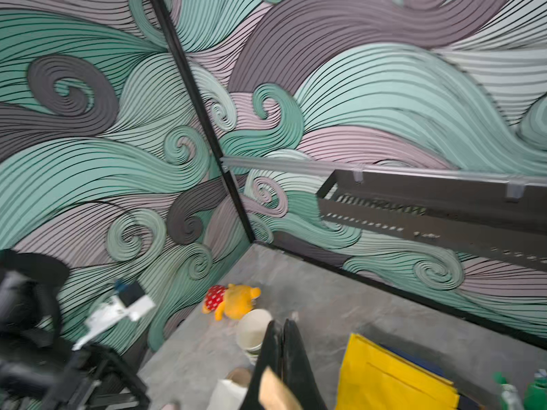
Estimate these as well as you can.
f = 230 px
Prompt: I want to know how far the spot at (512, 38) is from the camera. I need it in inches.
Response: 12.6 in

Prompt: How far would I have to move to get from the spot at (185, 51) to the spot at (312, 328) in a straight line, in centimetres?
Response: 88.7 cm

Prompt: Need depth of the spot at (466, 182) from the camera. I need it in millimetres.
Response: 425 mm

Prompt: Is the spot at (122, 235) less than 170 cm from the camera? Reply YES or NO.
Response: YES

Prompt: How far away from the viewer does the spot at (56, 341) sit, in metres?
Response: 0.287 m

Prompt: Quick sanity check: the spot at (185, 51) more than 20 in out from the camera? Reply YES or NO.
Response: YES

